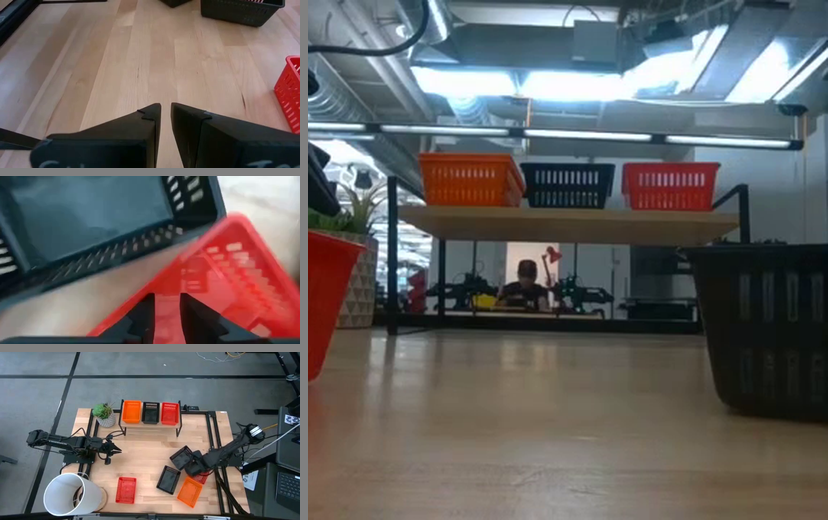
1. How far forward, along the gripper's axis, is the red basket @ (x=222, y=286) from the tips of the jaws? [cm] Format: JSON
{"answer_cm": 3.6}
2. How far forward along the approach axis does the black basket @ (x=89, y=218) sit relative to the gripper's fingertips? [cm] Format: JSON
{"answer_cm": 4.2}
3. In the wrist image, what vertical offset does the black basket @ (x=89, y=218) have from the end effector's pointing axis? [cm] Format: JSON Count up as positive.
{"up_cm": 4.7}
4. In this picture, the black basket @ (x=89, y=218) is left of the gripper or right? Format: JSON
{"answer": "left"}
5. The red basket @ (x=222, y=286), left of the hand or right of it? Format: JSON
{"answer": "right"}
